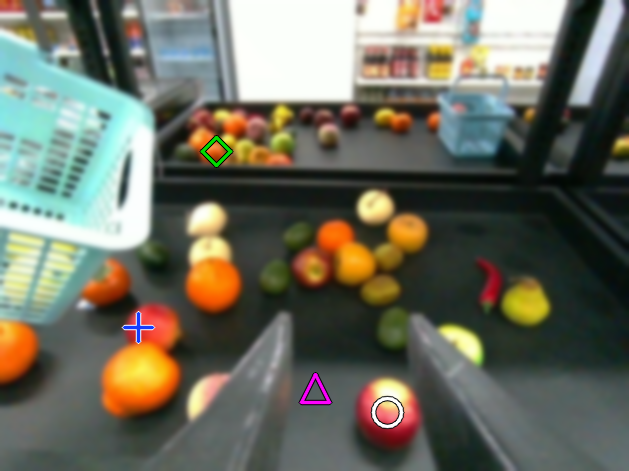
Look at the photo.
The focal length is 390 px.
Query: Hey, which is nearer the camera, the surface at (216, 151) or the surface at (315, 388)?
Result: The surface at (315, 388).
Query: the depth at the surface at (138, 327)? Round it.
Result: 23 inches.
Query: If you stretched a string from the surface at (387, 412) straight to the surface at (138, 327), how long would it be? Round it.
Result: 15 inches.
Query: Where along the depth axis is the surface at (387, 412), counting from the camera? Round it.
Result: 19 inches.
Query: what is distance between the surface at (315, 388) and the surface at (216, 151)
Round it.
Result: 37 inches.
